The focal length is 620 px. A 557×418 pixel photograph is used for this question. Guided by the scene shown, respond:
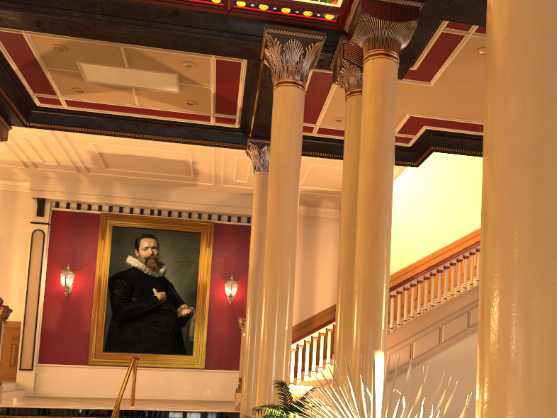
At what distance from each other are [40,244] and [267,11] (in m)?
9.08

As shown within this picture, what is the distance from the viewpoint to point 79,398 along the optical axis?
13.1 m

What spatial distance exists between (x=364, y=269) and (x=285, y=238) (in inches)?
44.6

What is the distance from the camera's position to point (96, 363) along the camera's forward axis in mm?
13766

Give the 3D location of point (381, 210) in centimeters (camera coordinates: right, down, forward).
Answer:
(99, 2, 597)

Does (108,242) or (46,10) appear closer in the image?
(46,10)

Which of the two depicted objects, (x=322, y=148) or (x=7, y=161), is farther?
(x=7, y=161)

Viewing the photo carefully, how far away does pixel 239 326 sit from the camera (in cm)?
1073

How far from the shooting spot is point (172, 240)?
48.2ft

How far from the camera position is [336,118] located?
9.99 metres

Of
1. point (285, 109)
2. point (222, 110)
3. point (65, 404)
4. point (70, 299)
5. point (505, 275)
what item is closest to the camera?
point (505, 275)

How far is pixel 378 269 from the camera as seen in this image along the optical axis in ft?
19.1

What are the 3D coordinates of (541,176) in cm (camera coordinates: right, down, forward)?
(43, -6, 101)

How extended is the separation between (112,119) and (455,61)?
5445 mm

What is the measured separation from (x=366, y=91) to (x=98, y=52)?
3945 mm

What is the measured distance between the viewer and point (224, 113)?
1012 cm

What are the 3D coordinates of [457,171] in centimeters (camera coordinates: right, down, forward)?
(465, -98, 1618)

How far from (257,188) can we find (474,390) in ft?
18.2

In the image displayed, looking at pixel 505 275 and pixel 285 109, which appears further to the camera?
pixel 285 109

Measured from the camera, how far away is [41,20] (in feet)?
24.2

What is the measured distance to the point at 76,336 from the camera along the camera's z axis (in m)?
13.9

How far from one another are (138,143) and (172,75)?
3.22 m

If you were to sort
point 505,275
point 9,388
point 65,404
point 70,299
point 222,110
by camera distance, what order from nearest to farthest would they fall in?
point 505,275 → point 222,110 → point 65,404 → point 9,388 → point 70,299
